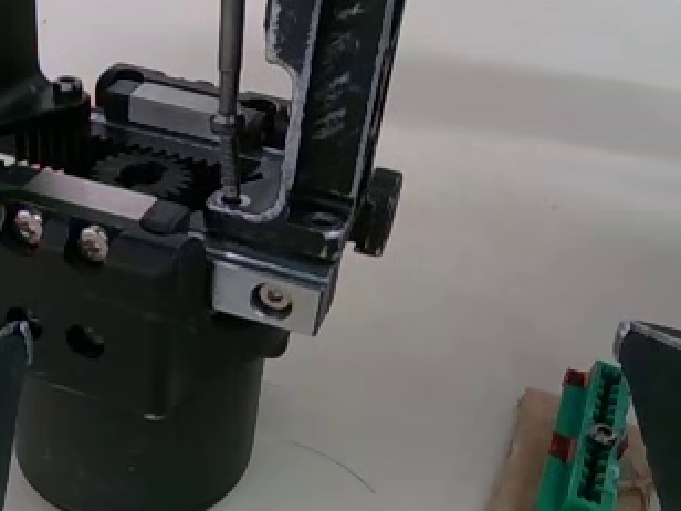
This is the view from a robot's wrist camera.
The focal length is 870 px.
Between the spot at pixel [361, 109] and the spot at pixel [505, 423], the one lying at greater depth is the spot at pixel [505, 423].
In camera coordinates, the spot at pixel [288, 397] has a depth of 7 inches.
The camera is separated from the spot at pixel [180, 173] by 6 inches.
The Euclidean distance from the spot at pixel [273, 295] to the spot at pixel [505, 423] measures 3 inches.
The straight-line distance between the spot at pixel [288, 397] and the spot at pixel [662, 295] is 4 inches.
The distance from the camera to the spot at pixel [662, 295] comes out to 9 inches.
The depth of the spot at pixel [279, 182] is 5 inches.
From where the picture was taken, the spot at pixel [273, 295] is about 5 inches away.
